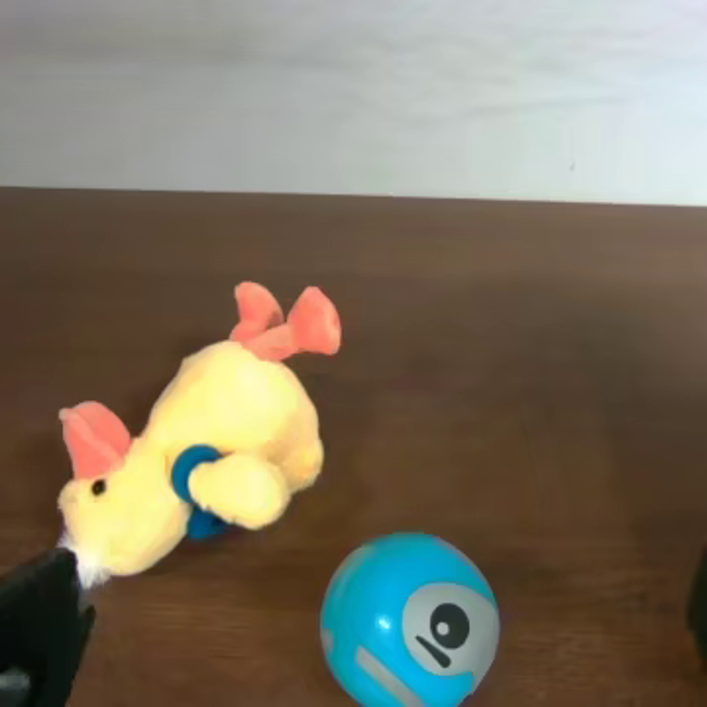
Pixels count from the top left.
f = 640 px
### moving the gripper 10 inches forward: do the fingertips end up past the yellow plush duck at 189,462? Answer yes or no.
Yes

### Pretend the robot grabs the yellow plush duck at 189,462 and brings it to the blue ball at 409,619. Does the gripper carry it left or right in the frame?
right

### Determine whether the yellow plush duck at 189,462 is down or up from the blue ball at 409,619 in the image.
up

